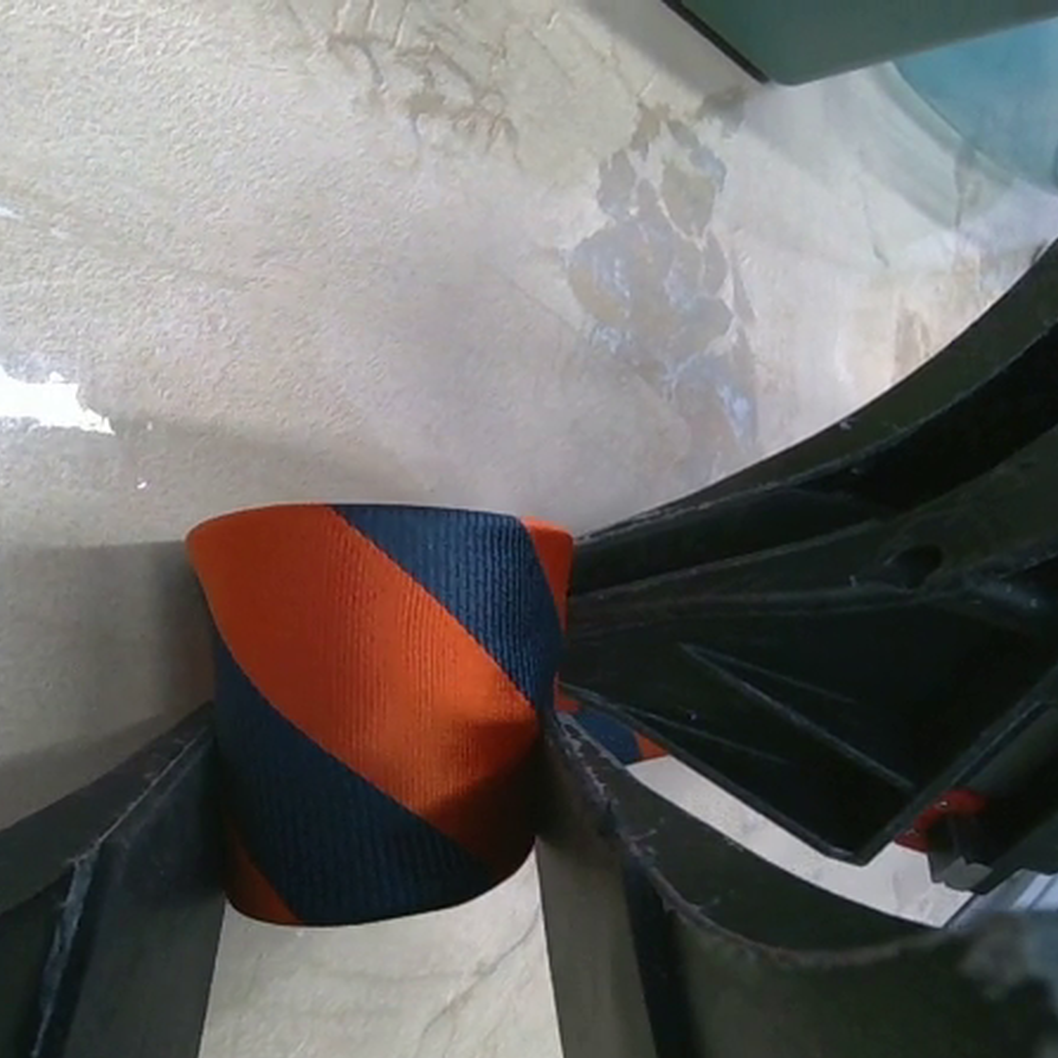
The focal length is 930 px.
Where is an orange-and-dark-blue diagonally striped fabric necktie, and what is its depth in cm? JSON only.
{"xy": [386, 633], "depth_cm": 11.9}
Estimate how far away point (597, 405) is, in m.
0.231
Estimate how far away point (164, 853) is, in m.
0.108
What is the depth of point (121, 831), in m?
0.097
